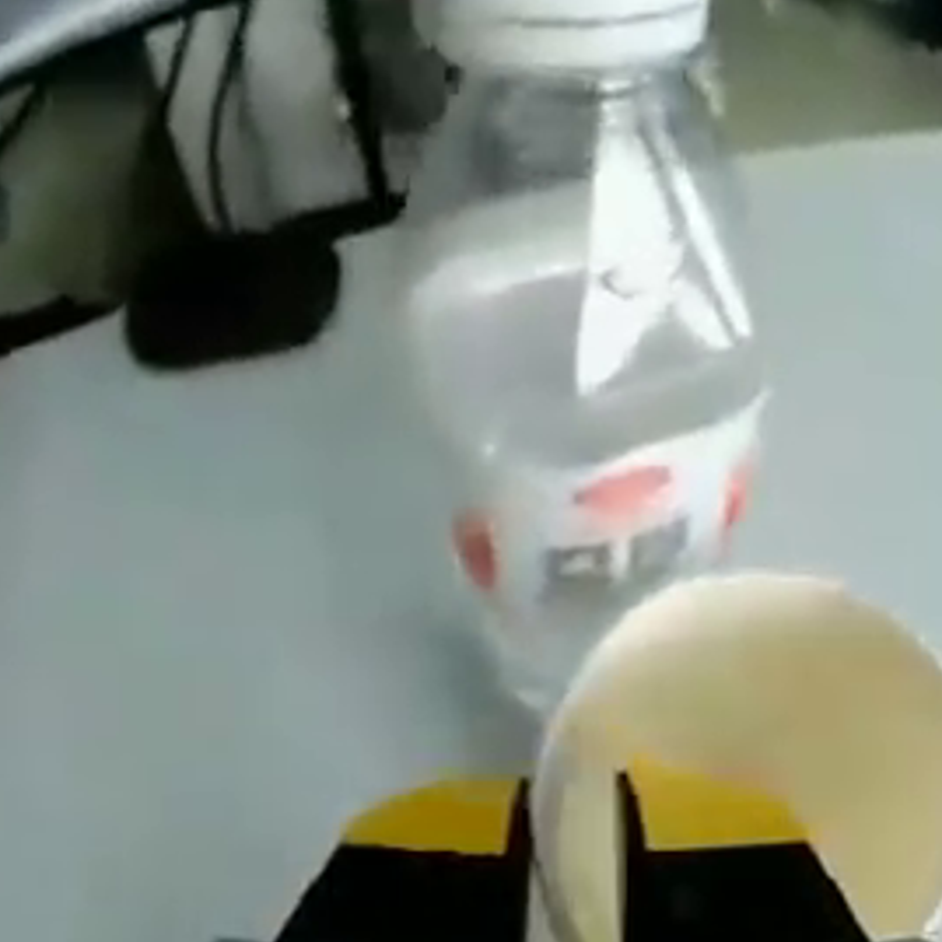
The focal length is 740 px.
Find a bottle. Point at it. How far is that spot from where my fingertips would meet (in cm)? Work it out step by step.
Where the fingertips would meet: at (611, 742), depth ≈ 12.8 cm
Bottle: at (590, 369), depth ≈ 9.3 cm
Forward = object depth - fingertip depth = 9.3 - 12.8 = -3.5 cm
Right of the fingertips ≈ -0.6 cm
Down from the fingertips ≈ -6.4 cm
Straight-line distance = √(forward² + right² + down²) = √((-3.5)² + (-0.6)² + (-6.4)²) = 7.3 cm
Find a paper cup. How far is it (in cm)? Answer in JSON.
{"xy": [768, 684], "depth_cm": 12.2}
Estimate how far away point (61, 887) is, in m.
0.143
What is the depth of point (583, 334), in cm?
9.0
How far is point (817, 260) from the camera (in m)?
0.310
